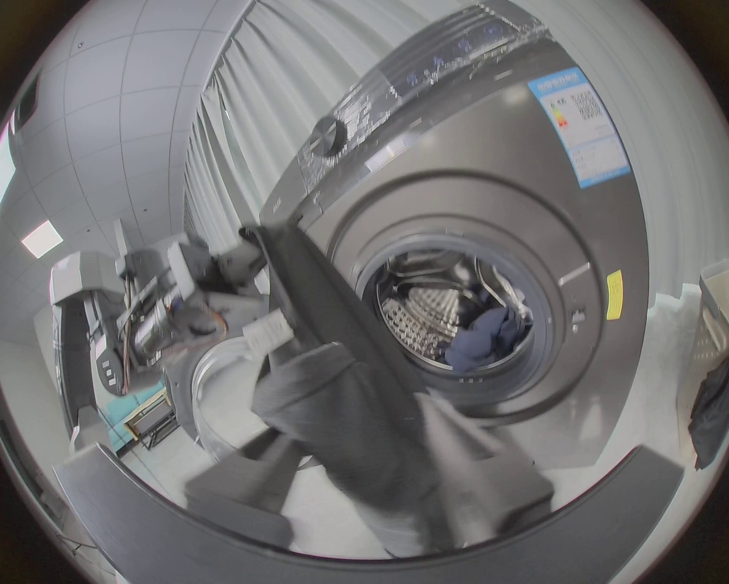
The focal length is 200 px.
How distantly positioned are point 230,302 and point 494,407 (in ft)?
1.423

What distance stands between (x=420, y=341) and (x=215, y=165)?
1.914 metres

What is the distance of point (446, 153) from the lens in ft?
0.557

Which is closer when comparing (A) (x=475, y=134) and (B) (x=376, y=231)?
(A) (x=475, y=134)

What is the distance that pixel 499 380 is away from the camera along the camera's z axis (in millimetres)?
294

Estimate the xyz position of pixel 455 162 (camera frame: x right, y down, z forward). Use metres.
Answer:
(0.092, -0.133, 0.169)

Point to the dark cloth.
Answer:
[342, 395]

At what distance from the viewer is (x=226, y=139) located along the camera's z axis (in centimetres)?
107.4

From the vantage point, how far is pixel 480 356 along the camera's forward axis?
37.7cm

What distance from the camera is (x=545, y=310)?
0.179 metres

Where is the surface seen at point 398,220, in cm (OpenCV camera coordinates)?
(4.4, -9.5, 25.1)

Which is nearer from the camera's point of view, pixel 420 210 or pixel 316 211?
pixel 420 210

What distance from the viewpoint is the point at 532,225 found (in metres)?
0.161

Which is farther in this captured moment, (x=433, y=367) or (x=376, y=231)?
(x=433, y=367)

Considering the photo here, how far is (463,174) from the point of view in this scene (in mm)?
175

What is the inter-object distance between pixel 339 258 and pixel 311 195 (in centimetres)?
11.6

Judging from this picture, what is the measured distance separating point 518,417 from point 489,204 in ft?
1.177

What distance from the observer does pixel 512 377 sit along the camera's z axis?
0.253 metres
